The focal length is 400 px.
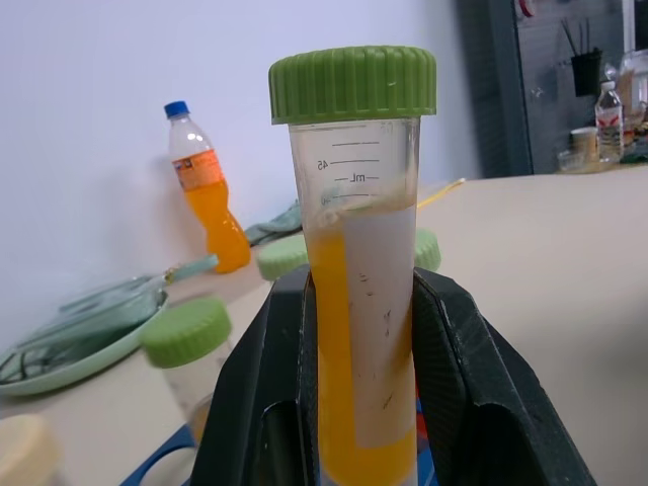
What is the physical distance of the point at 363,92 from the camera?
7.1 centimetres

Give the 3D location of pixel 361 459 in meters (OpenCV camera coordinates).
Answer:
(0.009, 0.053, 0.098)

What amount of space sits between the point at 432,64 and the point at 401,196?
0.027 metres

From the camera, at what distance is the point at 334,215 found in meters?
0.082

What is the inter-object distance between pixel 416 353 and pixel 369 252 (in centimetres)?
2.6

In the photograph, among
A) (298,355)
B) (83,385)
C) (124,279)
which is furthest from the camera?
(124,279)

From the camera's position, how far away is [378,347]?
8.8cm

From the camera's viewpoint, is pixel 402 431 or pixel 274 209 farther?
pixel 274 209

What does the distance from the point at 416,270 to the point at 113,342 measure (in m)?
0.440

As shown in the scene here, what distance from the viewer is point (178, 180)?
665mm

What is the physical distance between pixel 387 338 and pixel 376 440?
0.092ft

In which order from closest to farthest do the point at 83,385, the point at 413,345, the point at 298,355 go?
the point at 298,355 → the point at 413,345 → the point at 83,385

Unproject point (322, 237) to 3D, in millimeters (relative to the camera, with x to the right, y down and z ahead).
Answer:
(0, -1, 85)

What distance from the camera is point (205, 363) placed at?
0.524 feet

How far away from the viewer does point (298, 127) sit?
8.0cm

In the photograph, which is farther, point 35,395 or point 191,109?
point 191,109

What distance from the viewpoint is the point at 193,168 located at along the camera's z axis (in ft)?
1.919

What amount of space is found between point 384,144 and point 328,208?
0.055 feet

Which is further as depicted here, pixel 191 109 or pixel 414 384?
pixel 191 109

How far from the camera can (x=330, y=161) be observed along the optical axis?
0.260ft

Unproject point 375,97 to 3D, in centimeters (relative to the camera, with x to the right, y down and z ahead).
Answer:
(0.9, -2.6, 7.2)

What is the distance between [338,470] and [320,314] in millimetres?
44

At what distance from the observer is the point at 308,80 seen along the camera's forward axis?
7.3cm
